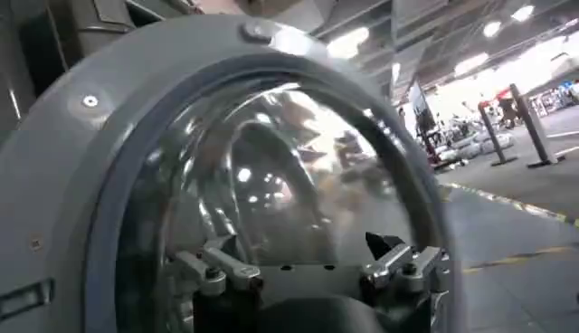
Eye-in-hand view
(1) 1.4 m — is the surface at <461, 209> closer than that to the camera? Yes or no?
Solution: no
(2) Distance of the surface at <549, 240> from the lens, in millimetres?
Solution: 1491 mm
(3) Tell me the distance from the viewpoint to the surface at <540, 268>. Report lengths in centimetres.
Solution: 125.9 cm
